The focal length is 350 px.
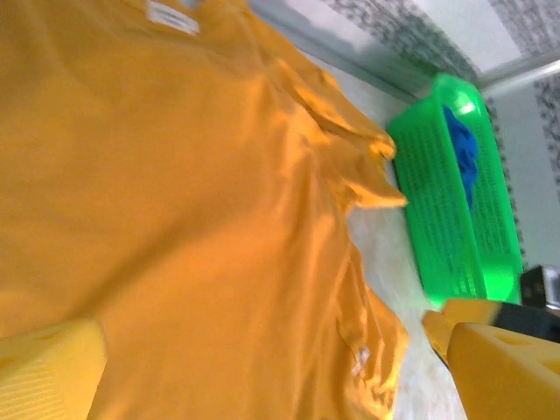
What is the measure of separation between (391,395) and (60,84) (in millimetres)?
466

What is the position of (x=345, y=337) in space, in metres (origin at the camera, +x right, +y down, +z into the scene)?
(0.076, 0.132, 0.365)

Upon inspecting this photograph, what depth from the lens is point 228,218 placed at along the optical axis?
29.1 cm

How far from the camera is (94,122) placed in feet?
0.775

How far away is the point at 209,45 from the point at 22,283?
23.5 centimetres

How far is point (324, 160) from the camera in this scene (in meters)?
0.390

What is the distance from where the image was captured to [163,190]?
0.261m

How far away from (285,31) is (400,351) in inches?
16.77

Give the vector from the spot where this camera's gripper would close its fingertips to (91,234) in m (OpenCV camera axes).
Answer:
(-0.120, -0.020, 0.130)

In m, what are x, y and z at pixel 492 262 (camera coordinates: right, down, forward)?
(0.410, 0.094, 0.642)

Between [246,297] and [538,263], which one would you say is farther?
[538,263]

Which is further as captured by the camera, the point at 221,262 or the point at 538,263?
the point at 538,263

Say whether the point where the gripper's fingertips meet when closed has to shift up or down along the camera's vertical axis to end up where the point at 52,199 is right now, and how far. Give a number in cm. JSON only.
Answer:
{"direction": "up", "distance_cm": 4.2}

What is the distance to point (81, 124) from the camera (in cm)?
23.0

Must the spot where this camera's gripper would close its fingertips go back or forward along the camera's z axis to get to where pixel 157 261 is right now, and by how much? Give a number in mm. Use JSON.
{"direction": "forward", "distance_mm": 155}

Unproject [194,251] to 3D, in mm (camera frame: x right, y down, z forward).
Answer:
(-63, 31, 273)

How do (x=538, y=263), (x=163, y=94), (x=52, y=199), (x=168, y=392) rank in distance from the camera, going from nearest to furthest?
1. (x=52, y=199)
2. (x=168, y=392)
3. (x=163, y=94)
4. (x=538, y=263)

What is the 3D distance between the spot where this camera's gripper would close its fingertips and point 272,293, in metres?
0.226

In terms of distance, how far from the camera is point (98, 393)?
210 millimetres

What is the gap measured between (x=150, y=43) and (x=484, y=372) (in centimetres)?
28.8

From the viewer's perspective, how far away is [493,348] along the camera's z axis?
7.7 centimetres

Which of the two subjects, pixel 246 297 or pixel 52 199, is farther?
pixel 246 297

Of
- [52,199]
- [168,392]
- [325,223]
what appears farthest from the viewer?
[325,223]

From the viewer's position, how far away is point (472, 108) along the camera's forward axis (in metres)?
0.614

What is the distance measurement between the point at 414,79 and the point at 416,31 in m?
0.153

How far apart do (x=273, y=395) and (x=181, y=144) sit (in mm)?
225

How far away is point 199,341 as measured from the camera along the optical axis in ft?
0.867
